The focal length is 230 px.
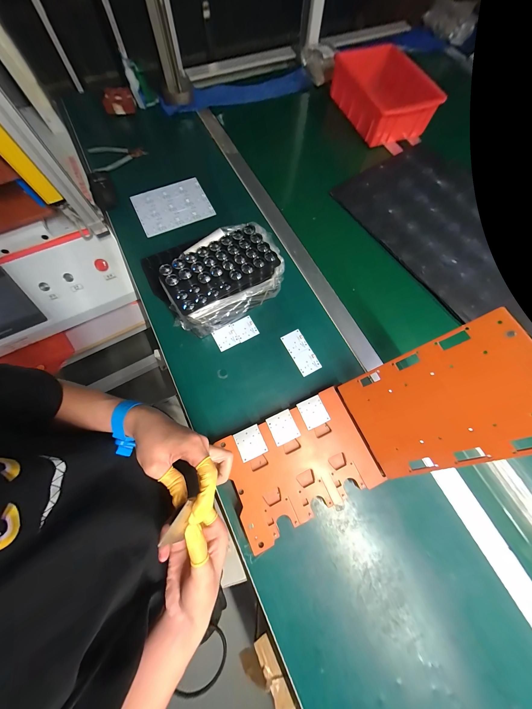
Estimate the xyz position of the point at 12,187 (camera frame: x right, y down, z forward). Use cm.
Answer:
(-56.2, -37.0, 50.4)

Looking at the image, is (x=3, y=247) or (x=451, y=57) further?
(x=451, y=57)

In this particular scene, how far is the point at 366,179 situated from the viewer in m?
0.59

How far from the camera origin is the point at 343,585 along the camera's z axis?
352 mm

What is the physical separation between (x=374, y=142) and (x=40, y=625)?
3.383 feet

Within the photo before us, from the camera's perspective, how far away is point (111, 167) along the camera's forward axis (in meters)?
0.60

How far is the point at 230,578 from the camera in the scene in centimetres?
44.2

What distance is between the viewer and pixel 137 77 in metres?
0.62

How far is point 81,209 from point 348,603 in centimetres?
88.3

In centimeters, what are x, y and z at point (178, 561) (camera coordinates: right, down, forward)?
(-10.8, 25.6, 28.2)

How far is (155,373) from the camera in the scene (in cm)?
107.7

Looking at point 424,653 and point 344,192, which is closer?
point 424,653

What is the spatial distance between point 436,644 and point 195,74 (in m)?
1.47

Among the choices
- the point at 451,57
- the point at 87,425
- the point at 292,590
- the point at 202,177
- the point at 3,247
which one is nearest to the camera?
the point at 87,425

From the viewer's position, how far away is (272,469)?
1.216 ft

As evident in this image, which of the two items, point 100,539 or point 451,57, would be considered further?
point 451,57

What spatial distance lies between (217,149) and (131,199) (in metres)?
0.29

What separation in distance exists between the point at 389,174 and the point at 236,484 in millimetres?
816

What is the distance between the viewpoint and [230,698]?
0.85 metres

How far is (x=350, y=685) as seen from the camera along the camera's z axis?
0.32 metres

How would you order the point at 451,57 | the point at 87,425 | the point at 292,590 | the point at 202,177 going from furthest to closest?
the point at 451,57 → the point at 202,177 → the point at 292,590 → the point at 87,425

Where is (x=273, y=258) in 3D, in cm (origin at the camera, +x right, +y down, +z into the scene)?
(1.3, -16.8, 39.7)

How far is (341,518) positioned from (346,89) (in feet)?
3.43
